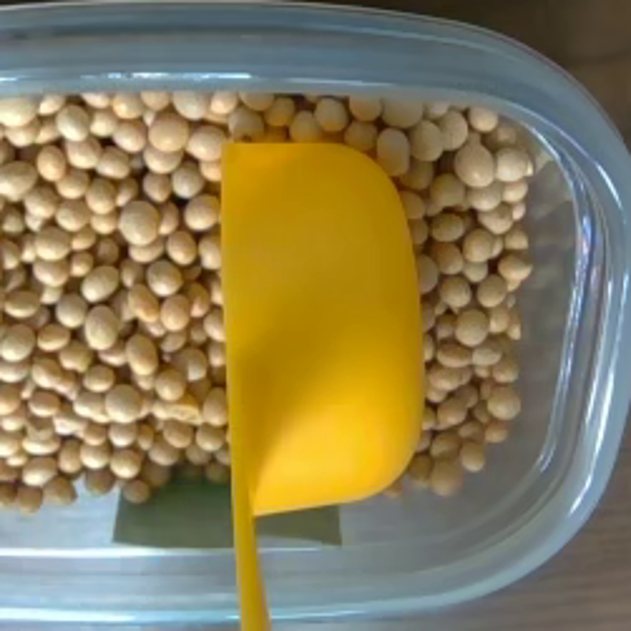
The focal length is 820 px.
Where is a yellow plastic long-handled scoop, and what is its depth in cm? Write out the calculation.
Position in the image: (318, 260)
Opposite edges: (230, 405), (423, 396)
Span in the image = √((423 - 230)² + (405 - 396)²) = 193 px
Actual span ≈ 3.3 cm
Depth = focal length × actual span / span in the image = 820 × 3.3 / 193 = 14.0 cm
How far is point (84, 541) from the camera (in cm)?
17.0
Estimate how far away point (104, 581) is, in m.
0.167
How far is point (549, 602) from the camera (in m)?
0.270
